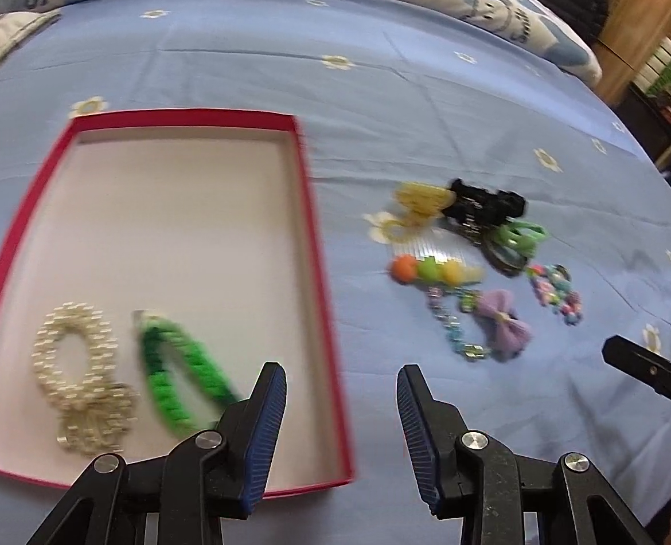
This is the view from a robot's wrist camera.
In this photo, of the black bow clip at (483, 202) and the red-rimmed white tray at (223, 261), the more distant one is the black bow clip.
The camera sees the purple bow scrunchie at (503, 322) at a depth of twenty-three centimetres.
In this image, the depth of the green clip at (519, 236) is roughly twenty-nine centimetres.
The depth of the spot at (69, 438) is thirteen centimetres.
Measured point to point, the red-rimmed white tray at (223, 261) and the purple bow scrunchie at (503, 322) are twenty centimetres apart.
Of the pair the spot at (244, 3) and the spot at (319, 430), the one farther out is the spot at (244, 3).
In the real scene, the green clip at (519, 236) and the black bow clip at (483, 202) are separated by four centimetres, point to point.
